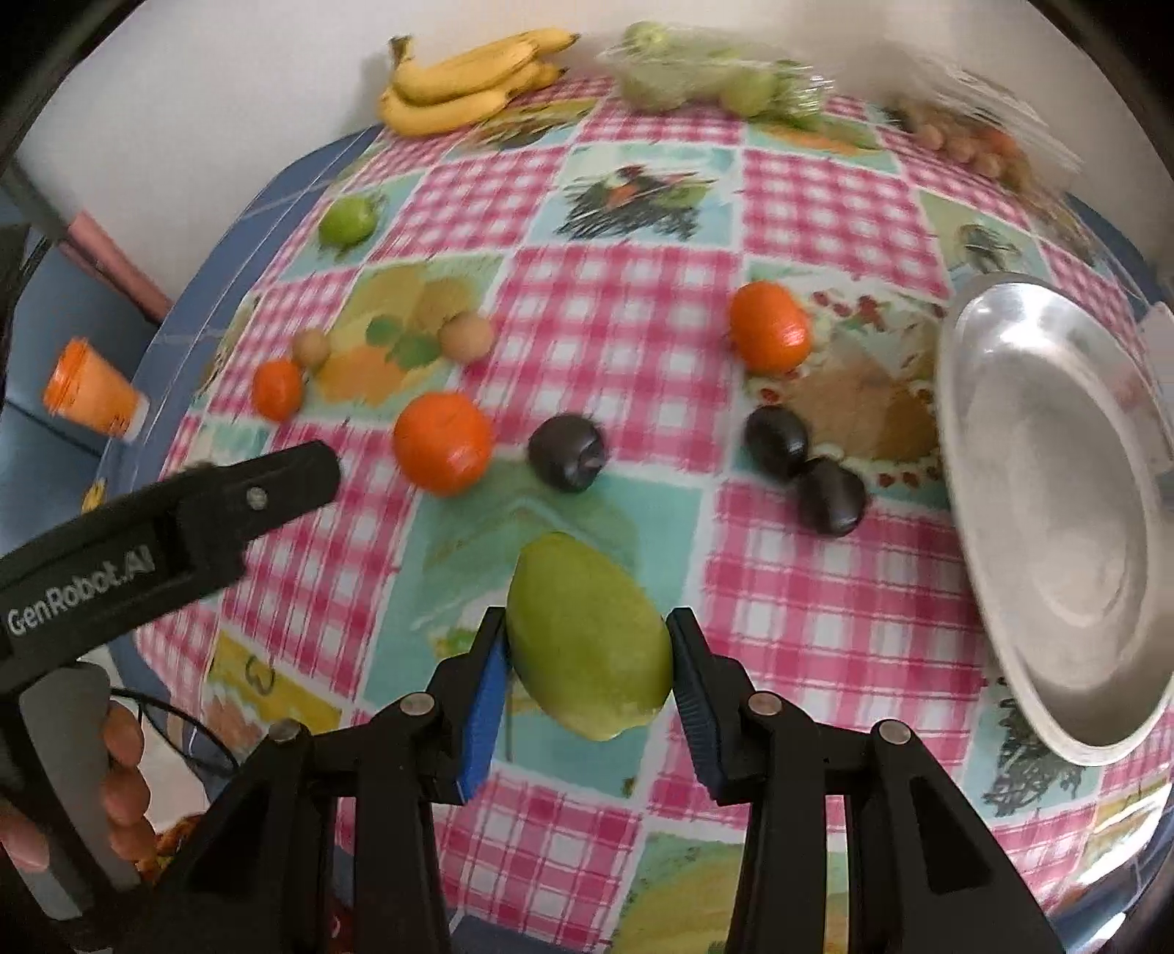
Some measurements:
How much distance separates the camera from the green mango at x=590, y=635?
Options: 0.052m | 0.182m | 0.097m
0.097m
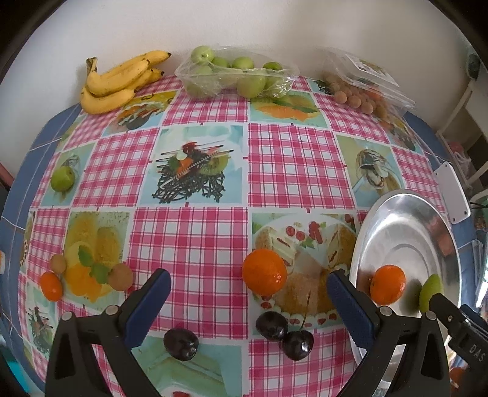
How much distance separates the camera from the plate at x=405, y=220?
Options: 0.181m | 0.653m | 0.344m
0.181m
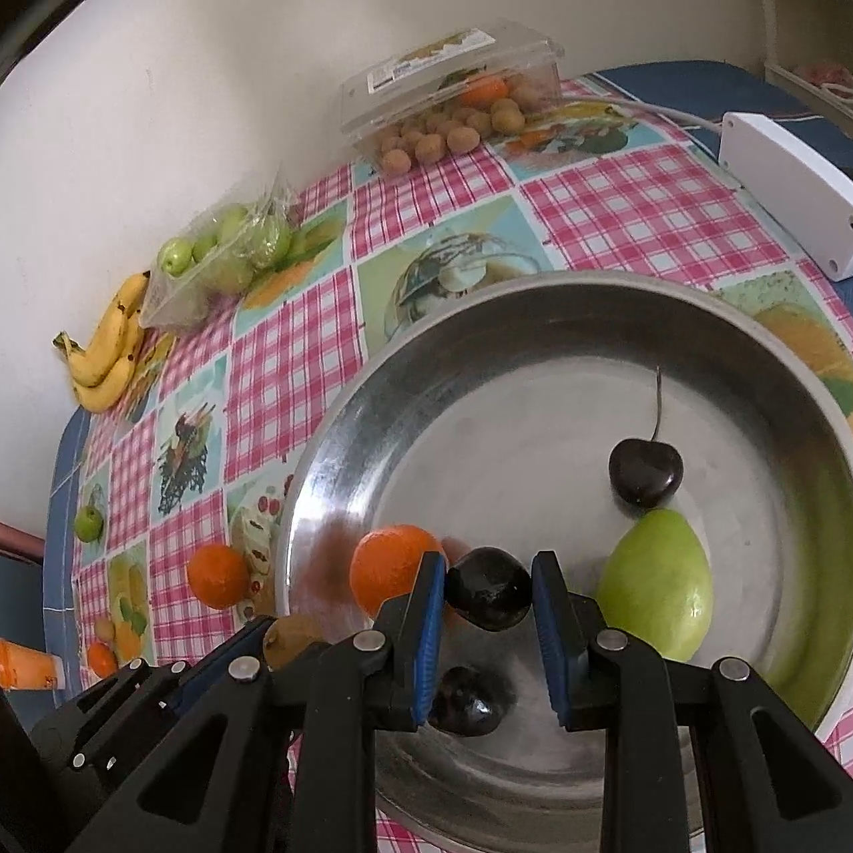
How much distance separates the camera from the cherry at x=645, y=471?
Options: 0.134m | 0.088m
0.134m
